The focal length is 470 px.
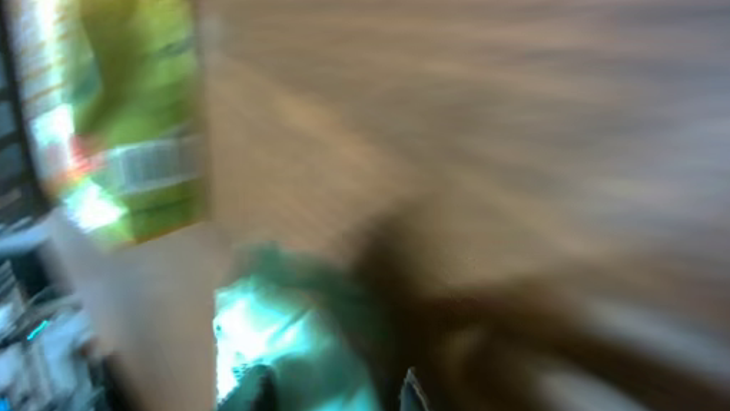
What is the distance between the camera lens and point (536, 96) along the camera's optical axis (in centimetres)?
8.9

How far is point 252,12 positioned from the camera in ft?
0.50

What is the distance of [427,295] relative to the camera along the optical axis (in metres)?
0.12

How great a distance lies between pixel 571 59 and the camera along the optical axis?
0.272 ft

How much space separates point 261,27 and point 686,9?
4.60 inches

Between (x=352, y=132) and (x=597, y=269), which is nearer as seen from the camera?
(x=597, y=269)

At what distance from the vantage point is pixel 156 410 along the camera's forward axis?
1.226ft

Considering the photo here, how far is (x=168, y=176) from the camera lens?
7.50 inches

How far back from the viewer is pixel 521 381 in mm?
103

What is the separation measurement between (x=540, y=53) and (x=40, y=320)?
2.93 meters

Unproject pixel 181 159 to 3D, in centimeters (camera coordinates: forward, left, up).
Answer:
(19.3, 7.8, 1.9)

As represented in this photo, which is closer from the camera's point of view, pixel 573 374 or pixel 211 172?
pixel 573 374

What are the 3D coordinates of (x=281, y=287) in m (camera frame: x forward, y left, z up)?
(0.113, 0.021, -0.020)

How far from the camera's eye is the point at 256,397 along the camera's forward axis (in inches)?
3.01

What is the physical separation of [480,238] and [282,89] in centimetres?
8.1

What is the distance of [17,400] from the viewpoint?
229.7 cm

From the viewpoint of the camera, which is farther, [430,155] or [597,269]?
[430,155]

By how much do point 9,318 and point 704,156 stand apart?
297.9 centimetres

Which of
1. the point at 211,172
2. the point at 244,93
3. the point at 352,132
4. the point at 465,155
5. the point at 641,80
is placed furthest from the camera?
the point at 211,172

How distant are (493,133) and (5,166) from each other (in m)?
0.43

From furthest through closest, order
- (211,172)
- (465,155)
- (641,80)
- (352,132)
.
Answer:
(211,172) > (352,132) > (465,155) > (641,80)

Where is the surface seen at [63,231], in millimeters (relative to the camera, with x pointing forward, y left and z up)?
(552, 374, -32)
